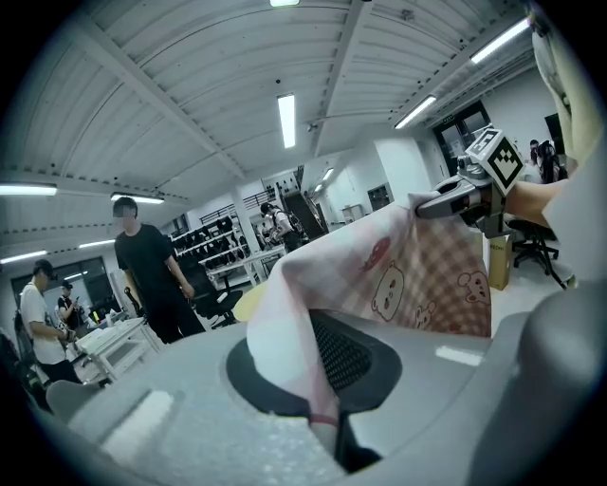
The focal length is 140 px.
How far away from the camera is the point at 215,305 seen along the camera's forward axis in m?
1.610

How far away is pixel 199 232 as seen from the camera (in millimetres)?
3157

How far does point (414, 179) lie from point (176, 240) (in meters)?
6.456

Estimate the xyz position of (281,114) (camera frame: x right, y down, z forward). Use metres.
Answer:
(-0.305, -1.610, 1.459)

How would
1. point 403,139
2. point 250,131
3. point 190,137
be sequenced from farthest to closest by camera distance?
point 403,139 > point 250,131 > point 190,137

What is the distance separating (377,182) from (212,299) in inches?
168.14

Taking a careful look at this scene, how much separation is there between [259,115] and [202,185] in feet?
7.990

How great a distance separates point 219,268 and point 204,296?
7.409 feet

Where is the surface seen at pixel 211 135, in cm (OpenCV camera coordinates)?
(-148.4, -166.8, 171.1)

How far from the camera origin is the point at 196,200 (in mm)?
3510

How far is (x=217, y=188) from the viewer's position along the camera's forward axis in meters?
3.498

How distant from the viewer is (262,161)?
10.770 ft

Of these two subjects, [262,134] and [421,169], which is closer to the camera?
[262,134]

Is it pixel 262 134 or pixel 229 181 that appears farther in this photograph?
pixel 229 181

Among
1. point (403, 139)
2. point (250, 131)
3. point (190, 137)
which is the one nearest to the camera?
point (190, 137)

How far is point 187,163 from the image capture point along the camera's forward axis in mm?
2045

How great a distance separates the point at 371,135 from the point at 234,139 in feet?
9.914

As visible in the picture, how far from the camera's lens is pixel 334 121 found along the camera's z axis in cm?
245.0

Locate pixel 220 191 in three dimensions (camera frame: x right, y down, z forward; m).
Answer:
(-2.345, -1.377, 3.519)

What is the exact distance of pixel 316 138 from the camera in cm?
286.1

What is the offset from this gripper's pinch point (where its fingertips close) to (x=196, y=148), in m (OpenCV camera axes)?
(-1.822, -1.602, 1.700)

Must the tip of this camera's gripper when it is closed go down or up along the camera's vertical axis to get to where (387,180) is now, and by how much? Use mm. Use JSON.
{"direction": "up", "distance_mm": 1484}

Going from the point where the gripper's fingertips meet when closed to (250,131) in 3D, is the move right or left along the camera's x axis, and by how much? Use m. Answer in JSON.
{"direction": "left", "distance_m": 0.952}

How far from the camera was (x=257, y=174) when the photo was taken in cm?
354.2

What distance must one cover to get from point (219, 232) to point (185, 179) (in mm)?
1462

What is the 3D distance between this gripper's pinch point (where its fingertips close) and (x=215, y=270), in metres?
4.024

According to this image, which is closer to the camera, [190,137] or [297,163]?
[190,137]
